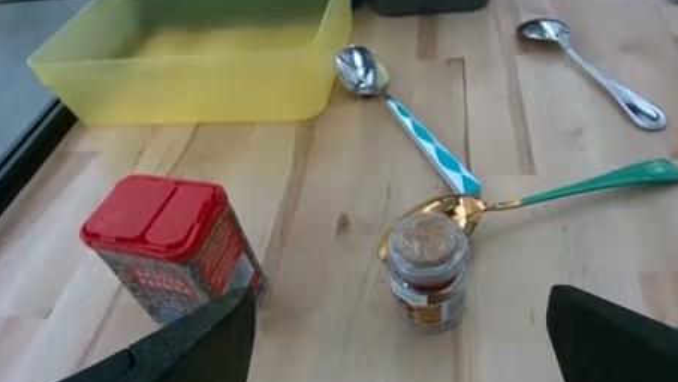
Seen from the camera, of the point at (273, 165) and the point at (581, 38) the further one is the point at (581, 38).
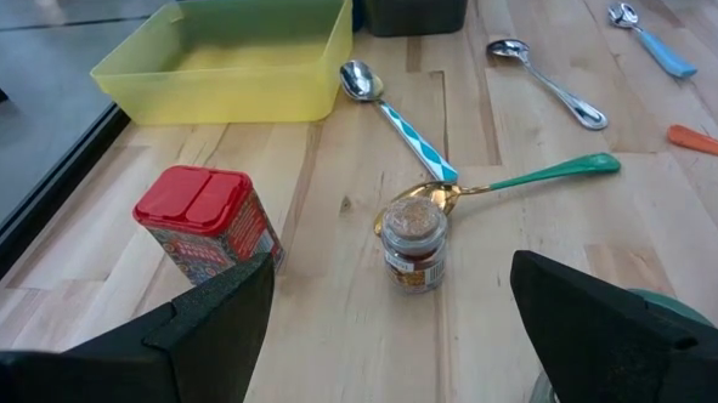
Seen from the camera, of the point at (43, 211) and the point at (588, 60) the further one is the point at (588, 60).
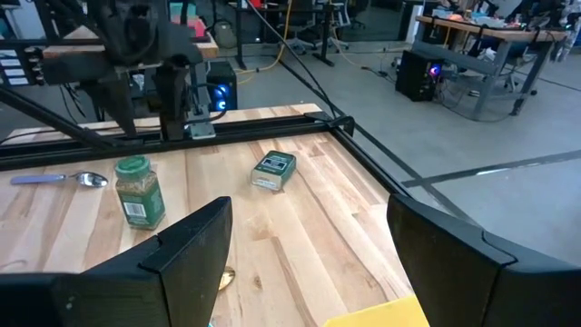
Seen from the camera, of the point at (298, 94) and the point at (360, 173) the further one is the point at (298, 94).
